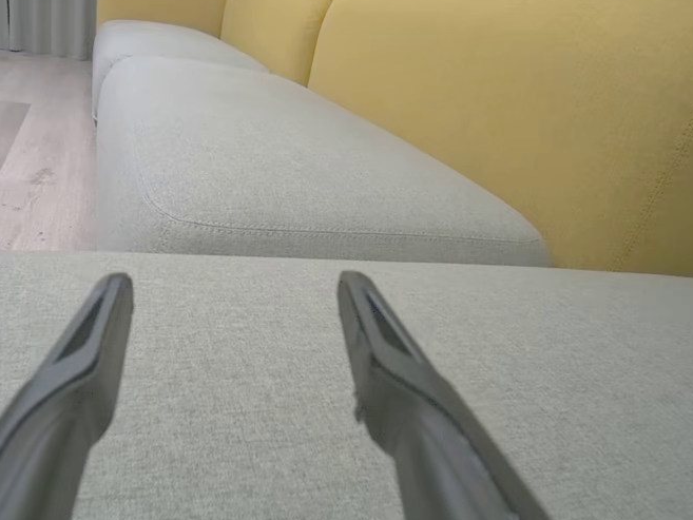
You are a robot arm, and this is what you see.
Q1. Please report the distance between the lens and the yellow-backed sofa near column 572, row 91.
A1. From the viewpoint of this photo, the yellow-backed sofa near column 572, row 91 is 79.6cm away.

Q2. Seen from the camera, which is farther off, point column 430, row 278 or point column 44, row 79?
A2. Between point column 430, row 278 and point column 44, row 79, the greater distance from the camera belongs to point column 44, row 79.

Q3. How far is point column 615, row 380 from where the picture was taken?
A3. The z-distance from the camera to point column 615, row 380 is 33.3cm.

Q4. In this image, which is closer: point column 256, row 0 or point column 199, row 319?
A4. The nearer to the camera, of point column 256, row 0 and point column 199, row 319, is point column 199, row 319.

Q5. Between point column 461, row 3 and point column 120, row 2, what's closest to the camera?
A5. Between point column 461, row 3 and point column 120, row 2, the lens is nearest to point column 461, row 3.

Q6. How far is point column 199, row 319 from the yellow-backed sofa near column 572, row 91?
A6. Point column 199, row 319 and the yellow-backed sofa near column 572, row 91 are 70.4cm apart.

